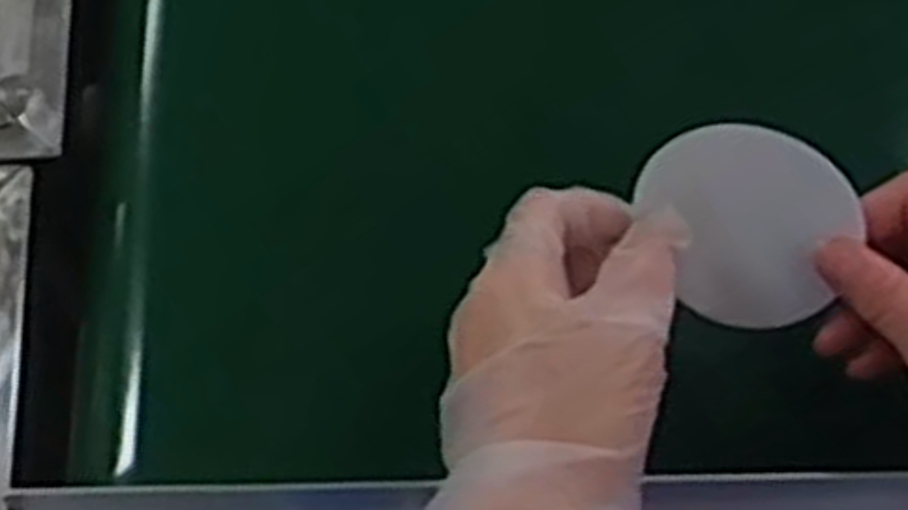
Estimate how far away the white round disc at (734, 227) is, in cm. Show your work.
Edges: (634, 211), (862, 211)
Physical size ≈ 7.3 cm
Apparent size = 862 - 634 = 228 px
Focal length ≈ 1340 px
Depth = focal length * physical size / apparent size = 1340 * 7.3 / 228 = 42.9 cm
